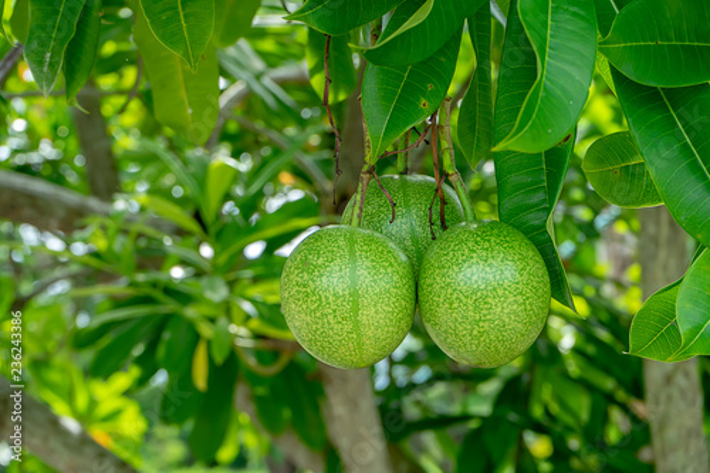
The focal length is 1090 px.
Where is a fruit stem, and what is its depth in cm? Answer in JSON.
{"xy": [452, 159], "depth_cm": 67.6}
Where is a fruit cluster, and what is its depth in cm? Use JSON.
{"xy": [409, 270], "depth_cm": 65.0}
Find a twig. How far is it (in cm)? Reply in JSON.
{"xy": [330, 114], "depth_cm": 67.3}
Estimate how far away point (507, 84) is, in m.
0.60
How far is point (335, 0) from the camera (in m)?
0.59
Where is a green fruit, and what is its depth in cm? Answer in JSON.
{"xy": [483, 293], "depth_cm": 62.1}
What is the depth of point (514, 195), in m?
0.63
